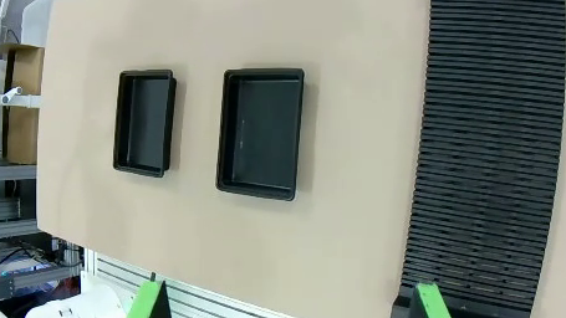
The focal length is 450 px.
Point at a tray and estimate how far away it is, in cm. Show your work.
Position in the image: (261, 99)
Opposite edges: (255, 195), (264, 70)
Span in the image = √((264 − 255)² + (195 − 70)²) = 125 px
True span ≈ 18.9 cm
Depth = focal length × true span ÷ span in the image = 450 × 18.9 ÷ 125 = 68.0 cm
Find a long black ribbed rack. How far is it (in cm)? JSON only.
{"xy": [496, 66], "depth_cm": 48.8}
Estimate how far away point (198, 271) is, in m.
0.762
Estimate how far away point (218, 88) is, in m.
0.725
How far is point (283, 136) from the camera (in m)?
0.667
